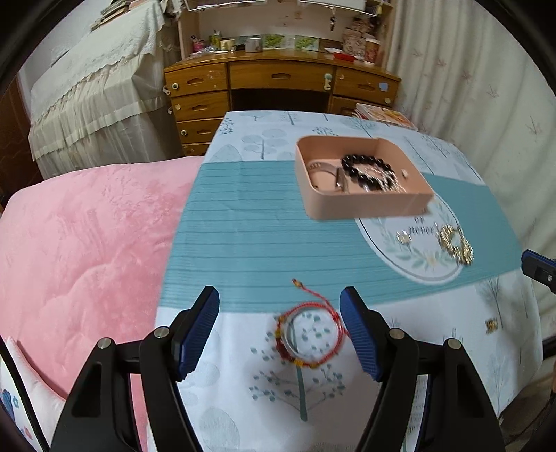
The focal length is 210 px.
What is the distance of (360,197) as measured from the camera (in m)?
0.225

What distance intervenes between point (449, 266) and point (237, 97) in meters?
1.136

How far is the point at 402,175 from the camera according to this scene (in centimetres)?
29.1

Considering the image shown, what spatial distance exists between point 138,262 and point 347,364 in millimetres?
395

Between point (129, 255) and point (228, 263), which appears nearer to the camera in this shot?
point (228, 263)

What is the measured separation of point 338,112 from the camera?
0.929 meters

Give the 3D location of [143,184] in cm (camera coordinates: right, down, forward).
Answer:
(-35.1, -13.5, 47.4)

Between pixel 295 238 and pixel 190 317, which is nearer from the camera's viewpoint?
pixel 190 317

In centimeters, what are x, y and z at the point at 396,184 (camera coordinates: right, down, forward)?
(18.6, -8.0, 28.8)

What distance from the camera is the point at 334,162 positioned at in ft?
1.049

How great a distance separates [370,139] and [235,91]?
2.969ft

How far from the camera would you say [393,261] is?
0.223m

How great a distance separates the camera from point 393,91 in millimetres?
774

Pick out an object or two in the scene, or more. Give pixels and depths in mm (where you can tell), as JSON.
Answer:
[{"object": "small ring", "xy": [404, 238]}, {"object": "pink box", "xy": [361, 202], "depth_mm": 233}, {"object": "red cord bracelet", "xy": [309, 337]}, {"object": "black bead bracelet", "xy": [365, 170]}, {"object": "wooden desk", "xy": [278, 80], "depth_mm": 811}, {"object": "gold bracelet", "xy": [455, 243]}]

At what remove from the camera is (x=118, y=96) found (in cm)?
70.2

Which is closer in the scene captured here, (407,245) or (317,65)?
(407,245)

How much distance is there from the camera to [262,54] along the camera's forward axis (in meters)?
0.764

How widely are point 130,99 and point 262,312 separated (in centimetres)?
119.7
